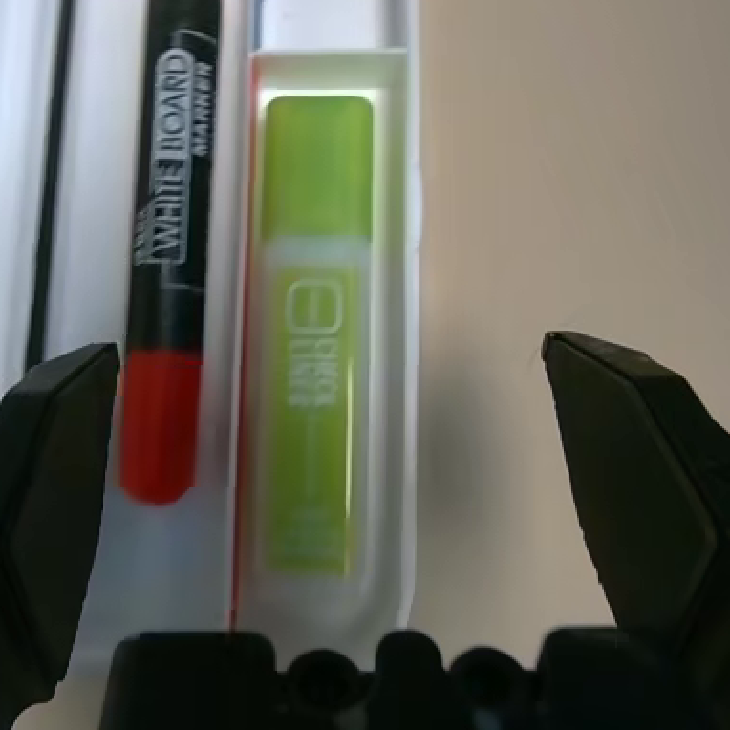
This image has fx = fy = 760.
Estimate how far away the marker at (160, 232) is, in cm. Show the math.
Physical size ≈ 1.6 cm
Opposite edges: (134, 231), (207, 236)
Apparent size = √((207 - 134)² + (236 - 231)²) = 73 px
Depth = focal length · physical size / apparent size = 760 · 1.6 / 73 = 16.7 cm
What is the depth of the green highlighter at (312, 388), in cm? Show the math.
Physical size ≈ 10.8 cm
Opposite edges: (311, 575), (316, 96)
Apparent size = √((316 - 311)² + (575 - 96)²) = 479 px
Depth = focal length · physical size / apparent size = 760 · 10.8 / 479 = 17.1 cm
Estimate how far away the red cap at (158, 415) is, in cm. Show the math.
Physical size ≈ 3.2 cm
Opposite edges: (153, 503), (163, 351)
Apparent size = √((163 - 153)² + (503 - 351)²) = 152 px
Depth = focal length · physical size / apparent size = 760 · 3.2 / 152 = 16.0 cm
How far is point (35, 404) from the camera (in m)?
0.099
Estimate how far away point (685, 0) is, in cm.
18.5
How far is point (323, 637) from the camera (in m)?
0.161
